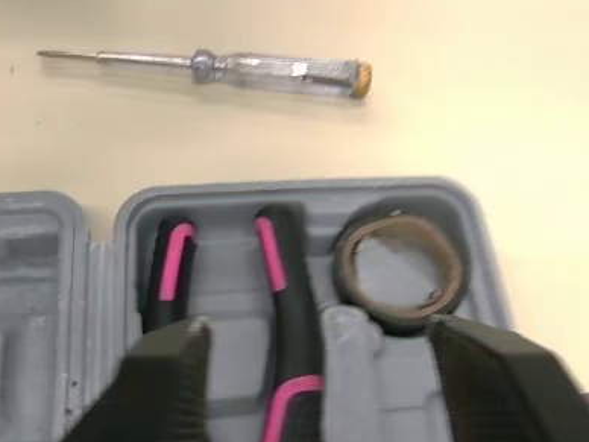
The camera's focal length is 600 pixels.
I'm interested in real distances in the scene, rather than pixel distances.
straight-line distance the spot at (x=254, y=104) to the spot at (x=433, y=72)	3 in.
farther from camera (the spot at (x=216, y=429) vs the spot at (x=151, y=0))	The spot at (x=151, y=0).
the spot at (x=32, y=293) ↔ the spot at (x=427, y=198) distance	5 in.
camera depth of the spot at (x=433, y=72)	10 in.
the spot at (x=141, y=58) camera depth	10 in.
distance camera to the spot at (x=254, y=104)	10 in.
